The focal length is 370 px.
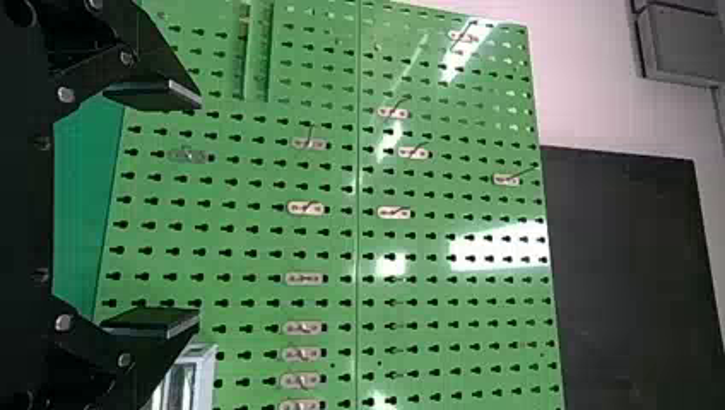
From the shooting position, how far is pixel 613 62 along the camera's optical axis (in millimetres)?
1303

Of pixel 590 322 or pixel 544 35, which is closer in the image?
pixel 590 322

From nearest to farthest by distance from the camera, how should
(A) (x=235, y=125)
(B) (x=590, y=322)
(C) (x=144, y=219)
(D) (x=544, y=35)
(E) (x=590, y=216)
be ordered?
1. (C) (x=144, y=219)
2. (A) (x=235, y=125)
3. (B) (x=590, y=322)
4. (E) (x=590, y=216)
5. (D) (x=544, y=35)

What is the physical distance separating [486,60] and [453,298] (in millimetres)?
641

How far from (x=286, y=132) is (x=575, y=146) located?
93.0 cm

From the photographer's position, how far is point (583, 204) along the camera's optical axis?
41.08 inches

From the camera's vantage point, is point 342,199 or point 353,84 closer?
point 342,199

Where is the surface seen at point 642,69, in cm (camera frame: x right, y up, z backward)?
(102.2, 50.5, -133.1)

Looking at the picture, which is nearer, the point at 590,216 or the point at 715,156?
the point at 590,216

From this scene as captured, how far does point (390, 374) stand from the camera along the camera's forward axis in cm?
78.6

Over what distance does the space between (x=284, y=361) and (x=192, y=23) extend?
768 millimetres

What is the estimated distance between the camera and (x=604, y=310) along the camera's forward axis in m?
0.986

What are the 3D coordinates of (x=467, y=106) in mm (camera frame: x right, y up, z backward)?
(275, 261, -954)

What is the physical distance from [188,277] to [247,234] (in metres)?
0.137

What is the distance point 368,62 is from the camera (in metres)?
0.912

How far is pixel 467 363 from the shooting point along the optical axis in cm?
81.5

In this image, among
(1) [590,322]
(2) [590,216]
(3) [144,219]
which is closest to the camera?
(3) [144,219]

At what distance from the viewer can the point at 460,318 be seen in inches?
32.77

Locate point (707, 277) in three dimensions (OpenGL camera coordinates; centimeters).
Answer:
(103.1, -20.9, -109.2)

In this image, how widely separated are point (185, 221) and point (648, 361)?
1.218m

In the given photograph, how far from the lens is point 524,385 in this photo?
0.834 meters

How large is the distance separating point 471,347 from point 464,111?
0.576 m

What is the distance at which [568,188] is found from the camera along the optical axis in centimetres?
104.2
